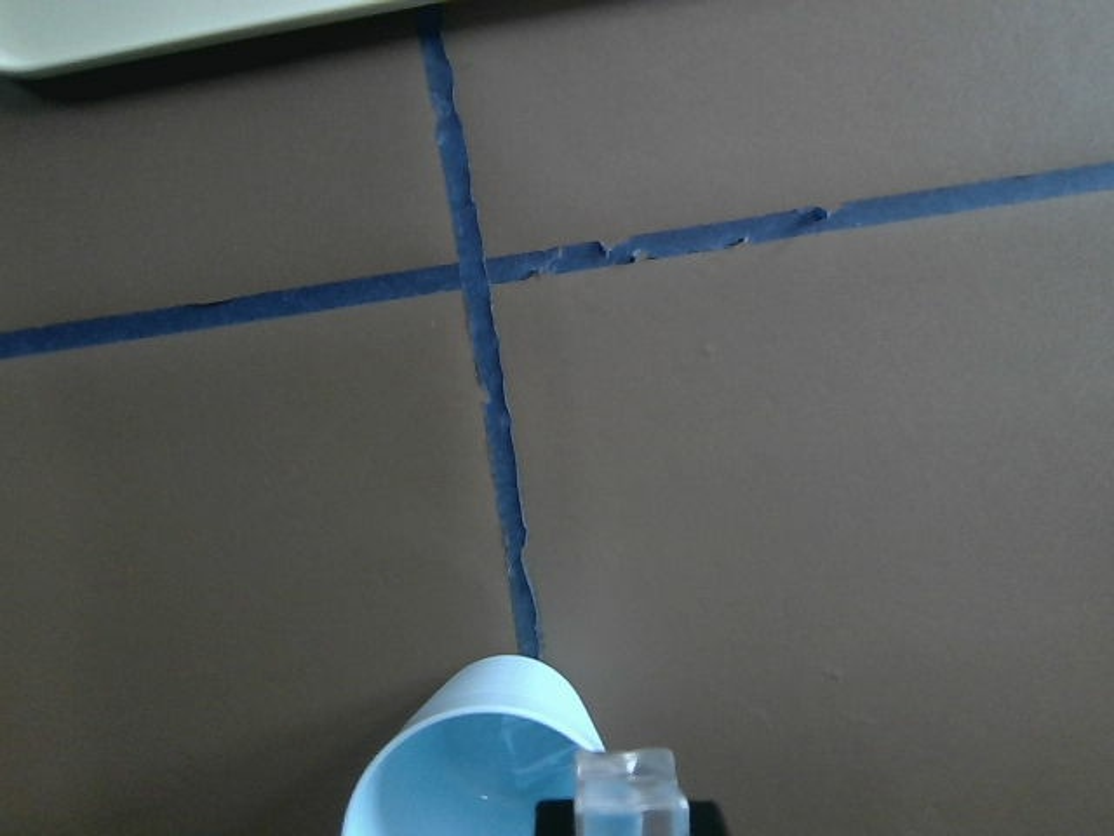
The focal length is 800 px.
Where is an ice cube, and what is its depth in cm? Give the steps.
Pixel: (625, 782)
Opposite edges: (575, 792), (681, 792)
Span in the image = 681 − 575 = 106 px
Real span ≈ 1.9 cm
Depth = focal length × real span / span in the image = 800 × 1.9 / 106 = 14.3 cm
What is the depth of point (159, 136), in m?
0.293
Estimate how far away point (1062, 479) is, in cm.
29.5
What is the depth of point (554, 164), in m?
0.294
